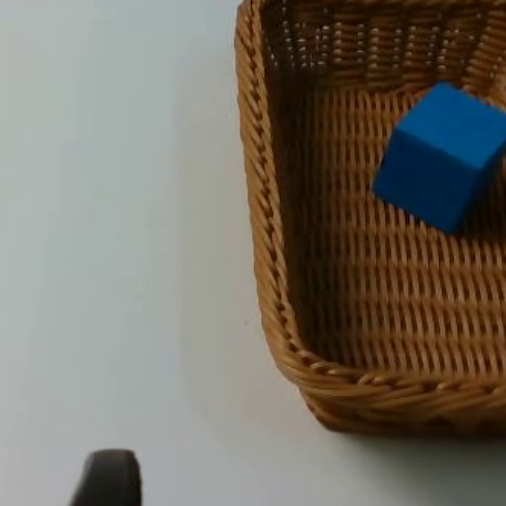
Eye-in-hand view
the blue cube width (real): 54 mm
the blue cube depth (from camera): 491 mm
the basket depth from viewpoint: 477 mm
